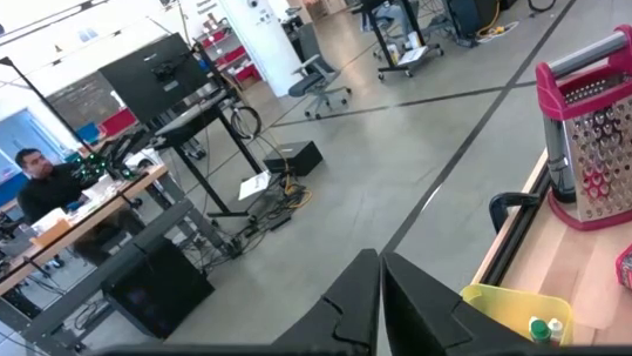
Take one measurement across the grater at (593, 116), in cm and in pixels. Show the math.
Actual size ~ 24.1 cm
Opposite edges: (577, 52), (620, 222)
Size in the image = sqrt((620 - 577)**2 + (222 - 52)**2) = 175 px
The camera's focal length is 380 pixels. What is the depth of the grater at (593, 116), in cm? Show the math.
Depth = focal length * actual size / size in the image = 380 * 24.1 / 175 = 52.3 cm
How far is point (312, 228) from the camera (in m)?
2.707
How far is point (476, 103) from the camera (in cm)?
297.9
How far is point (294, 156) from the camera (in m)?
3.389
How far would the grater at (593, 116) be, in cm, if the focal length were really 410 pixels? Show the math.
Depth = focal length * actual size / size in the image = 410 * 24.1 / 175 = 56.5 cm
